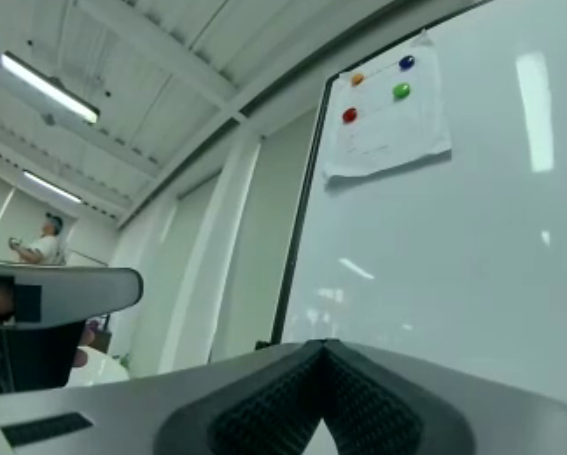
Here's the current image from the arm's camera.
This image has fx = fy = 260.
Estimate, in the real 3D scene, the distance from point 97,186 to point 406,252.
530.3 cm
Need depth of point 406,252 from the camera.
25.5 cm
Depth to point 170,128, please.
258.6 cm
